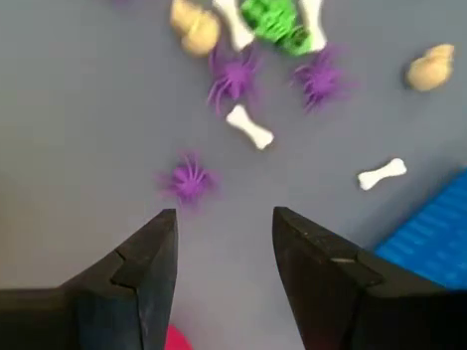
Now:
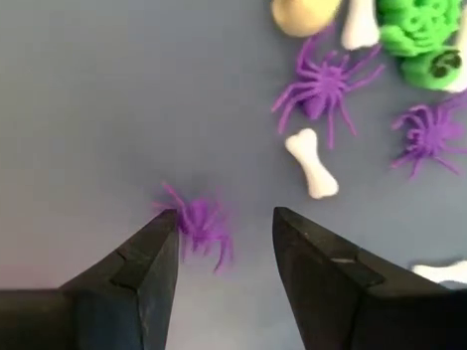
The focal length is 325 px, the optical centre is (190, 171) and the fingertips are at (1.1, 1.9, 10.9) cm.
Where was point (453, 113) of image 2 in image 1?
[329, 63]
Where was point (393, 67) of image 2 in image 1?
[274, 49]
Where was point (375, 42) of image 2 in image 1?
[251, 40]
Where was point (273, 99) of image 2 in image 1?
[206, 95]
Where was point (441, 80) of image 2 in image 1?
[302, 47]
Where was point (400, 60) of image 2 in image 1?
[276, 43]
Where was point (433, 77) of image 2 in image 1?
[297, 47]
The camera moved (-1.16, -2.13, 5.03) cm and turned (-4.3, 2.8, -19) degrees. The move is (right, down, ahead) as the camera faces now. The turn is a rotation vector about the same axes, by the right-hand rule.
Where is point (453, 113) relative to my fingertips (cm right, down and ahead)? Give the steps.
In image 1: (329, 63)
Lens distortion: small
Without the rotation = (329, 63) rotated by (4.3, -2.8, 19) degrees = (345, 88)
Disparity in x = 345 - 453 = -108 px
Pixels from centre = 345 - 190 = 155 px
Depth = (focal length · move right - pixels from centre · move ahead) / disparity = (325 · (-1.16) - 155 · 5.03) / (-108) = (-377 - 779.65) / (-108) = -1156.65 / (-108) = 10.7 cm
Right of the camera = (x - centre x) · depth / focal length = (453 - 190) · 10.7 / 325 = 8.7 cm
Down from the camera = (y - centre y) · depth / focal length = (113 - 171) · 10.7 / 325 = -1.9 cm
From the fingertips = (right, down, depth) - fingertips = (8.7, -1.9, 10.7) - (1.1, 1.9, 10.9) = (7.6, -3.8, -0.2) cm
Would closing now pinch that exact spot? no
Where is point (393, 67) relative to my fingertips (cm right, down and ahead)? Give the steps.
In image 1: (274, 49)
Lens distortion: small
Without the rotation = (274, 49) rotated by (4.3, -2.8, 19) degrees = (299, 55)
Disparity in x = 299 - 393 = -94 px
Pixels from centre = 299 - 190 = 109 px
Depth = (focal length · move right - pixels from centre · move ahead) / disparity = (325 · (-1.16) - 109 · 5.03) / (-94) = (-377 - 548.27) / (-94) = -925.27 / (-94) = 9.8 cm
Right of the camera = (x - centre x) · depth / focal length = (393 - 190) · 9.8 / 325 = 6.1 cm
Down from the camera = (y - centre y) · depth / focal length = (67 - 171) · 9.8 / 325 = -3.1 cm
From the fingertips = (right, down, depth) - fingertips = (6.1, -3.1, 9.8) - (1.1, 1.9, 10.9) = (5.0, -5.0, -1.1) cm
Would closing now pinch that exact spot? no
